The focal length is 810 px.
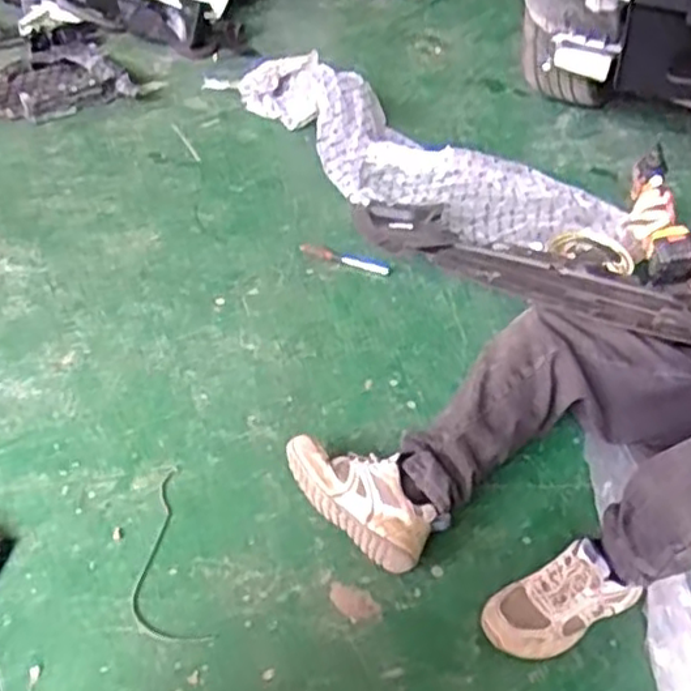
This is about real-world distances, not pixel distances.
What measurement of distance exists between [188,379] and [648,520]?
0.828m

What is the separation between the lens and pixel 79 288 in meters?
1.661

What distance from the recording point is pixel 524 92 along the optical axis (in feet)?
7.444

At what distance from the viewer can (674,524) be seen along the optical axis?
3.373ft

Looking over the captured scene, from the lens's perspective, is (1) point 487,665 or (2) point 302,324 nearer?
(1) point 487,665

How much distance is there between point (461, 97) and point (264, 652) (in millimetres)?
1725

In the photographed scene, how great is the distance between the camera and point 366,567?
122.9 centimetres

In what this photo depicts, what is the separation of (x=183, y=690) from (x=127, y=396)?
561 millimetres

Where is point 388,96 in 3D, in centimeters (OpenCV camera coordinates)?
(12.5, -72.4, 237.7)

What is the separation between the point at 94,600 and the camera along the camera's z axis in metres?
1.162

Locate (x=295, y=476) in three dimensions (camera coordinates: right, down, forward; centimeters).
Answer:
(-7.7, 20.3, 126.2)

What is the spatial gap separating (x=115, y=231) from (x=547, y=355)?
100.3 centimetres

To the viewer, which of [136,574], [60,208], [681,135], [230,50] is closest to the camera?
[136,574]

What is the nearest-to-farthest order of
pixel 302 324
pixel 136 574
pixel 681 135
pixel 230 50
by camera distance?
pixel 136 574, pixel 302 324, pixel 681 135, pixel 230 50

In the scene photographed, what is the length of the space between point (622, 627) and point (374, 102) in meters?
1.414

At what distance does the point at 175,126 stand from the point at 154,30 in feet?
1.547

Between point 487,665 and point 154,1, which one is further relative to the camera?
point 154,1

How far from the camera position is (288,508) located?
129.1cm

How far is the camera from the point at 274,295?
1.683 metres

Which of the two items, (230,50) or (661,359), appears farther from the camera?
(230,50)

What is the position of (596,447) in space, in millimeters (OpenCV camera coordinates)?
(425, 173, 1379)

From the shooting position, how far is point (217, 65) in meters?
2.451

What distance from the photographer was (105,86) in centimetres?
224.9
